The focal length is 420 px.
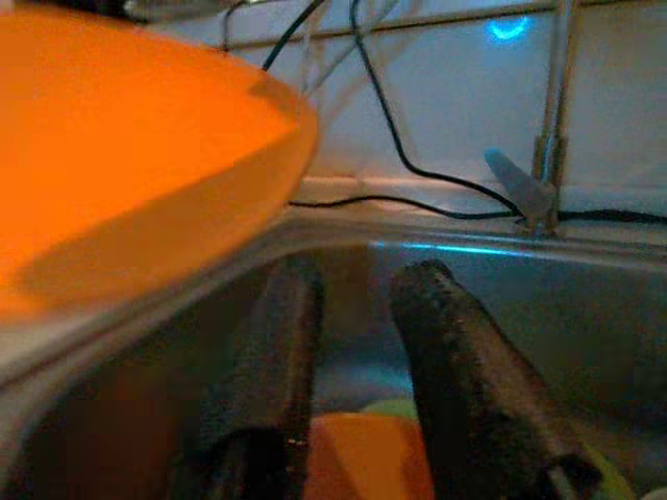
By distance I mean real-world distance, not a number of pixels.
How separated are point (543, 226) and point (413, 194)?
144mm

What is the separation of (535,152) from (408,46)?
0.544 feet

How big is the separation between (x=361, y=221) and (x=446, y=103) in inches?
5.89

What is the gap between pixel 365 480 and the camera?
0.289 metres

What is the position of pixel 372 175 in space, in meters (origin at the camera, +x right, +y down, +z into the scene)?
(0.048, -0.083, 0.499)

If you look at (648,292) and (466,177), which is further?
(466,177)

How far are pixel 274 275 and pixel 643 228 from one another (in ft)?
1.374

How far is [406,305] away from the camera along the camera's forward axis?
88mm

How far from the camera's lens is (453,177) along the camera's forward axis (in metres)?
0.452

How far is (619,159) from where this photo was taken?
392 millimetres

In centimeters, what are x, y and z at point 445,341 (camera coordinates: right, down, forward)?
(1.9, 1.6, 7.0)

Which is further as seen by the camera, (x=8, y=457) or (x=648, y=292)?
(x=648, y=292)

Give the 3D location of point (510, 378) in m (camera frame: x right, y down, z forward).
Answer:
(0.026, 0.020, 0.061)

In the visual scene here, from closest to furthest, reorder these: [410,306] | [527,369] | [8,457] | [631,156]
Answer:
[527,369] < [410,306] < [8,457] < [631,156]

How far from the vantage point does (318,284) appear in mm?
91

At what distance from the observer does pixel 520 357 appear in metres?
0.067

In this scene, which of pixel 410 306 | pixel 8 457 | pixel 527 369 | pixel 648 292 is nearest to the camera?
pixel 527 369

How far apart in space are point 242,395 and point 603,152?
446 mm

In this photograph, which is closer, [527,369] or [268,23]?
[527,369]

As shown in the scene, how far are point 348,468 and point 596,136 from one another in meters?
0.368

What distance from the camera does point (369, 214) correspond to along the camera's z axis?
0.478m

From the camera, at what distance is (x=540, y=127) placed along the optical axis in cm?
39.9

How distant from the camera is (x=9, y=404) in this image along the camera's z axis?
206 mm
